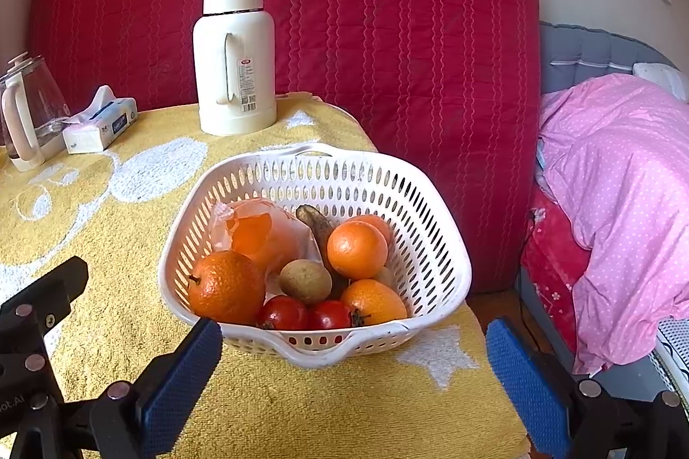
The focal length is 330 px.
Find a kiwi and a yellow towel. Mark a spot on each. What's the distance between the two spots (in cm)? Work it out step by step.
Kiwi: pixel (305, 282), depth: about 17.2 cm
Yellow towel: pixel (275, 413), depth: about 16.1 cm
Offset in the image plane: about 7.8 cm
Depth offset = 17.2 - 16.1 = 1.1 cm
Straight-line distance = sqrt(offset in the image plane^2 + depth offset^2) = sqrt(7.8^2 + 1.1^2) = 7.9 cm
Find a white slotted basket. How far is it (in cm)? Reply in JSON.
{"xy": [425, 220], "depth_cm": 22.9}
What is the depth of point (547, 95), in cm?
109.8
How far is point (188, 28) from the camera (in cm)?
70.4
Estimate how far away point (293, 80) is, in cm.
82.1
